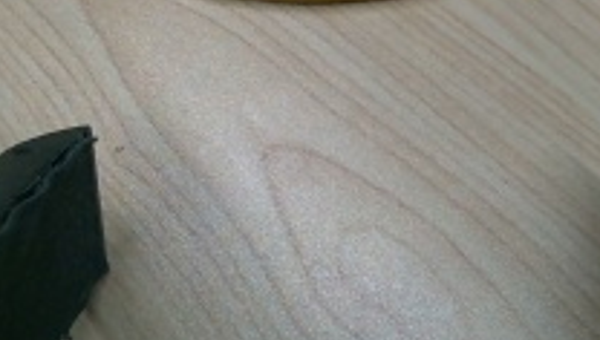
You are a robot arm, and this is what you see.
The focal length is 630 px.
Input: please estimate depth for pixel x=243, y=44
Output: ~4.6 inches.
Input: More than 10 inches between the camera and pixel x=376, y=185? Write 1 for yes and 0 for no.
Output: 0
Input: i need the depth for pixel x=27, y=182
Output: ~2.8 inches.
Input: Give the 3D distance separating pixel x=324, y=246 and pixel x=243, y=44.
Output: ~1.7 inches.
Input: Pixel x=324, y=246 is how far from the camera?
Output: ~4.0 inches.
